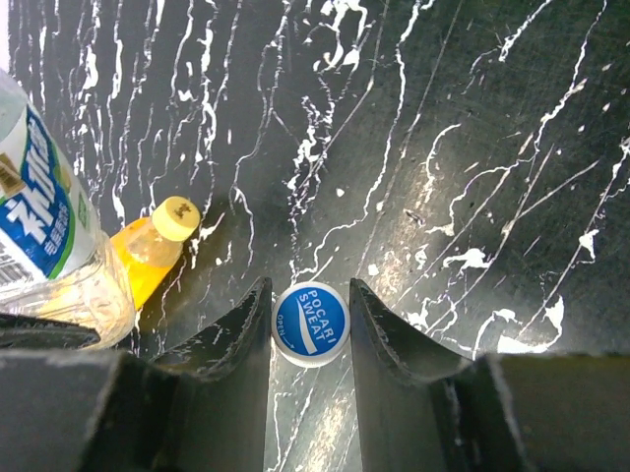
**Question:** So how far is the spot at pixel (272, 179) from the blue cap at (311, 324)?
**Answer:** 6.1 inches

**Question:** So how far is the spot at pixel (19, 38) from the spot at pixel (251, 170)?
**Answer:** 17.7 inches

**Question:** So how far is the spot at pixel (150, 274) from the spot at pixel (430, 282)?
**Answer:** 8.5 inches

